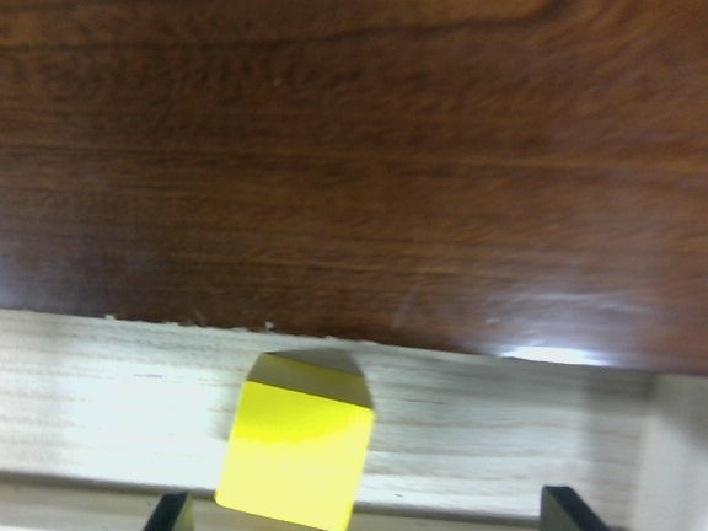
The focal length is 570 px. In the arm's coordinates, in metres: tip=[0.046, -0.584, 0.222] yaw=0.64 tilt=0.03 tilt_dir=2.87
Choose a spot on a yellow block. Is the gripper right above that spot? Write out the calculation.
Yellow block: at (302, 429)
Spot straight below the gripper: (353, 438)
Gap right in the image ~ -0.018 m
Gap up in the image ~ 0.004 m
Image right, in the arm's axes = (cos(yaw), sin(yaw)) = (cos(0.64), sin(0.64)) = (0.802, 0.597)
Image up, in the arm's axes = (-sin(yaw), cos(yaw)) = (-0.597, 0.802)
Move = gap right * image right + gap up * image up = -0.018 * (0.802, 0.597) + 0.004 * (-0.597, 0.802) = (-0.017, -0.008) m
Goal = tip + move = (0.046, -0.584) + (-0.017, -0.008) = (0.029, -0.592) m
Length of the move = sqrt((-0.017)**2 + (-0.008)**2) = 0.019 m
Lined up (within 0.02 m)? 0.019 < 0.02, so yes
